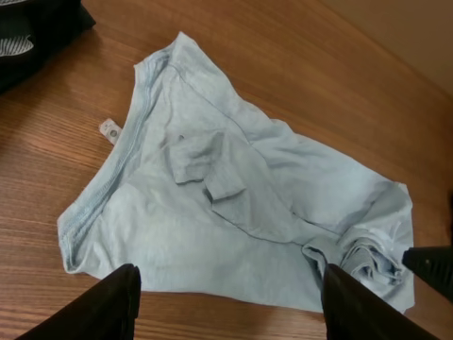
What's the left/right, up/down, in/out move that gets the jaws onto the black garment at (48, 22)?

0.142 m left / 0.072 m up / 0.188 m forward.

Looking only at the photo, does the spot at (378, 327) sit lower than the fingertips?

Yes.

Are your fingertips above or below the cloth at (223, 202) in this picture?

Below.

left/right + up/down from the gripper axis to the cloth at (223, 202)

0.010 m left / 0.105 m down.

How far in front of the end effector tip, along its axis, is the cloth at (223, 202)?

Roughly 0.212 m.

